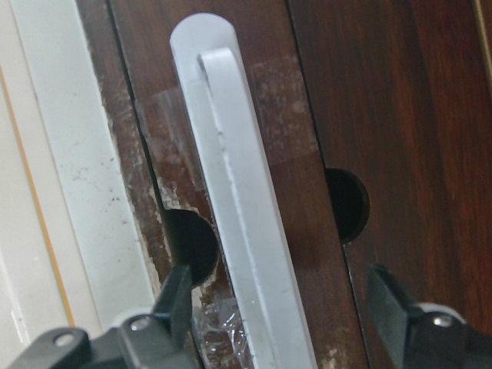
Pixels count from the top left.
Operator: In the approach direction, what's the distance between the fingertips and the white bar at (204, 42) (millimeters)? Use a full sentence.
Robot: Ignoring sideways offset, the white bar at (204, 42) is ahead of the fingertips along the tool axis by 16 mm.
Operator: How far vertically does the white bar at (204, 42) sit from the gripper's forward line, in the gripper's own frame (millimeters)? Use a full sentence.
Robot: The up/down offset of the white bar at (204, 42) from the tool axis, in the gripper frame, is 98 mm up.
Operator: sideways move needed to align with the white bar at (204, 42) (millimeters)? Use a full sentence.
Robot: Relative to the jaws, the side-to-side position of the white bar at (204, 42) is 33 mm to the left.
